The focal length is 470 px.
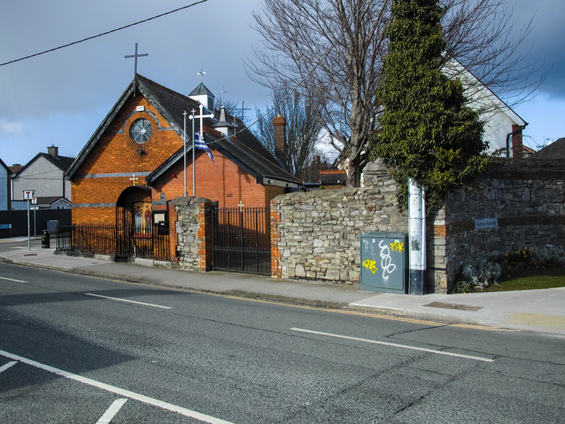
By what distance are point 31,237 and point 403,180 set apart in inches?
1358

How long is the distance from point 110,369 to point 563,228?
53.7ft

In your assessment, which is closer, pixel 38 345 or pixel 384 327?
pixel 38 345

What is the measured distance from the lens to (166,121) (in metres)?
23.0

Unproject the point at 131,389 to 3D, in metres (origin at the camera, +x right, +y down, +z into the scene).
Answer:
(-1.69, 1.99, 5.23)

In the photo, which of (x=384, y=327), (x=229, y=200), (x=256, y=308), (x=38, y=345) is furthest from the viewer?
(x=229, y=200)

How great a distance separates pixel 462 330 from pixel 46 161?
49651mm

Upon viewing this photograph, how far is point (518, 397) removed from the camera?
5086 mm

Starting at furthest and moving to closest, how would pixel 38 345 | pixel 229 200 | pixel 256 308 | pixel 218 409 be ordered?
pixel 229 200 → pixel 256 308 → pixel 38 345 → pixel 218 409

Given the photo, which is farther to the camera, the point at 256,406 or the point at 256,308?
the point at 256,308

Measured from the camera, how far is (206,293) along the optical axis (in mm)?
12952

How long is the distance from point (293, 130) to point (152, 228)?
24298 mm

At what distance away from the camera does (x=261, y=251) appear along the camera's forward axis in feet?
50.8

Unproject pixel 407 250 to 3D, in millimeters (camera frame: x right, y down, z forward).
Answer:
(3161, 968, 11948)

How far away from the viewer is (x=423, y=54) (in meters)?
11.7

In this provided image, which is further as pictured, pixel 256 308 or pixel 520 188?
pixel 520 188

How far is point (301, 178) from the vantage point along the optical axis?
147ft

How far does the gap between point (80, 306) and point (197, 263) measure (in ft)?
21.7

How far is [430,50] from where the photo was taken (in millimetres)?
11828

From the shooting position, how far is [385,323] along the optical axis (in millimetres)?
9059

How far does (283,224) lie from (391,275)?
3.89 meters

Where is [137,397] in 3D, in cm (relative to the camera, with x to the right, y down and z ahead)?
(-154, 198, 499)

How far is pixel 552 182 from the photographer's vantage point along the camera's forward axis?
16720mm
